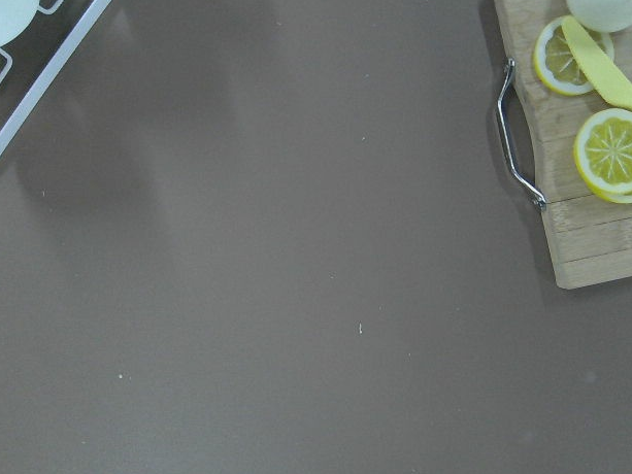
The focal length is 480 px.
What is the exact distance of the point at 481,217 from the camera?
36.4cm

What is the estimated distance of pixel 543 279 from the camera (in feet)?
1.187

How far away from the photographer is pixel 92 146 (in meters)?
0.372

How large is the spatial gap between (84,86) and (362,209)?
236 millimetres

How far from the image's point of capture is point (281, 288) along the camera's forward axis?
367mm

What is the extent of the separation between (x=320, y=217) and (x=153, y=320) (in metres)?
0.150

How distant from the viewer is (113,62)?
373 millimetres

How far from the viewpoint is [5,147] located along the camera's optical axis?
1.226 ft

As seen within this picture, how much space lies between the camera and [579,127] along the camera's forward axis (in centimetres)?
34.6

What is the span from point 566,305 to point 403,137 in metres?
0.178

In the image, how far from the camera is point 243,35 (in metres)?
0.371

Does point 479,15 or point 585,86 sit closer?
point 585,86

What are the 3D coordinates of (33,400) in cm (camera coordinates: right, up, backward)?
(-21.8, -12.6, -36.9)

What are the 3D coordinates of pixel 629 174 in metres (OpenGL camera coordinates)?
(0.217, 0.043, -0.329)

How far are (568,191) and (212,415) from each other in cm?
31.3

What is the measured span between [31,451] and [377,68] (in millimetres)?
398

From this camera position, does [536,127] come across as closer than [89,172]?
Yes

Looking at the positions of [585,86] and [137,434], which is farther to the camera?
[137,434]

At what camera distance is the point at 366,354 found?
364 mm

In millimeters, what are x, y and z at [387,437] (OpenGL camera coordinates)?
(54, -152, -363)

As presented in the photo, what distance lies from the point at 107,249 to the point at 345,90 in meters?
0.220
